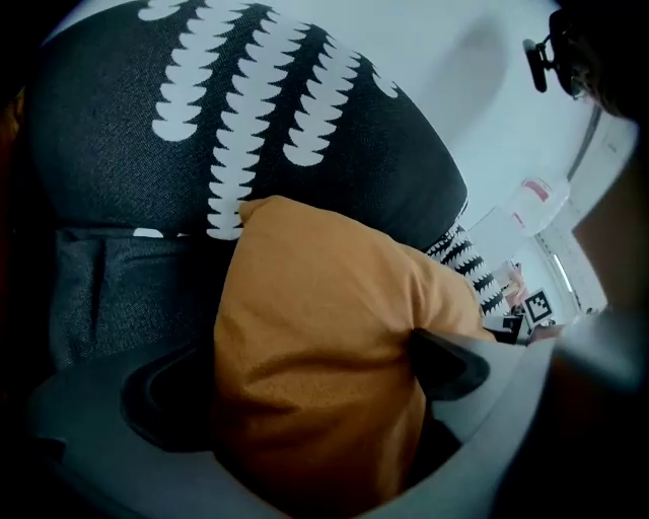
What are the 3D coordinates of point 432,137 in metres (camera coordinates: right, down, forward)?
(0.192, -0.214, 0.186)

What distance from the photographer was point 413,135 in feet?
0.553

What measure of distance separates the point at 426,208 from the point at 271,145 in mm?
312

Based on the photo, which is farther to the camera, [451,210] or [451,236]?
[451,236]

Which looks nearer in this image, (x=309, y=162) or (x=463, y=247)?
(x=309, y=162)

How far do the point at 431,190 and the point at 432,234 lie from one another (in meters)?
0.151

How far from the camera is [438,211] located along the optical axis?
0.307m

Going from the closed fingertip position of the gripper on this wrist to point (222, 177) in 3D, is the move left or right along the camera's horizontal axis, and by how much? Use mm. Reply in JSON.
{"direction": "left", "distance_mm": 111}

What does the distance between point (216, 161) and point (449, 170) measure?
16.58 inches

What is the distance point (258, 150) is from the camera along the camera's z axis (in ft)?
0.417

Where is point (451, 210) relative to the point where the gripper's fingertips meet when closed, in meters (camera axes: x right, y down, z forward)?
(0.351, -0.193, 0.225)

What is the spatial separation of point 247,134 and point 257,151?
19 mm

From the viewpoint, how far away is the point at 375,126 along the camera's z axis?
145 millimetres

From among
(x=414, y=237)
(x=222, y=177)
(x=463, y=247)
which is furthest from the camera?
(x=463, y=247)

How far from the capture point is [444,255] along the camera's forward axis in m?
0.419

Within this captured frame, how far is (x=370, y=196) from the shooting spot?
0.206m

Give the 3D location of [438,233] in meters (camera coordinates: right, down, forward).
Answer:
(0.335, -0.078, 0.372)

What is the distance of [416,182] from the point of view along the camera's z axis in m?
0.225

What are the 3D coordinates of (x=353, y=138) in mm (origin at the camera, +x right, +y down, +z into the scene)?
(37, -142, 147)

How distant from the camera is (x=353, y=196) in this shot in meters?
0.197

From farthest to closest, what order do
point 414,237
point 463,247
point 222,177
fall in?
point 463,247
point 414,237
point 222,177

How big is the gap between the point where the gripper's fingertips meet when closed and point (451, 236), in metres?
0.517

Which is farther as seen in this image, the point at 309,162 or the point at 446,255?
the point at 446,255

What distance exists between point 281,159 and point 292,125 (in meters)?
0.037

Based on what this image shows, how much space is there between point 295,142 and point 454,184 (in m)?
0.391

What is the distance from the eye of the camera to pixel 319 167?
0.158 metres
